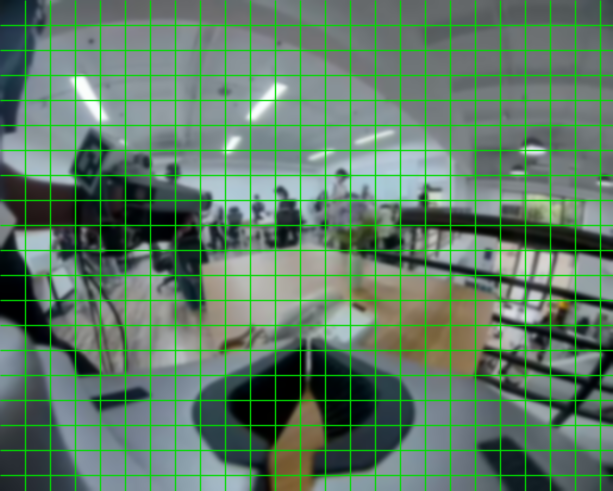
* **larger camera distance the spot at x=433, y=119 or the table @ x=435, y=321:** The spot at x=433, y=119
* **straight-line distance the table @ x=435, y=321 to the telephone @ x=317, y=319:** 1.1 ft
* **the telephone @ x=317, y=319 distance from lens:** 1.3 ft
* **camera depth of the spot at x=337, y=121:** 14.4 ft
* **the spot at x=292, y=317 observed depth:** 1.2 ft
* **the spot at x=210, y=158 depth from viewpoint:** 16.4 ft
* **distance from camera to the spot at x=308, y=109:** 12.4 ft
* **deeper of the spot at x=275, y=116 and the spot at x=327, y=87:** The spot at x=275, y=116
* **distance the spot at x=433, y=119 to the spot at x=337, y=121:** 10.0 ft
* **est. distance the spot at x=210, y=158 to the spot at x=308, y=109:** 11.1 ft
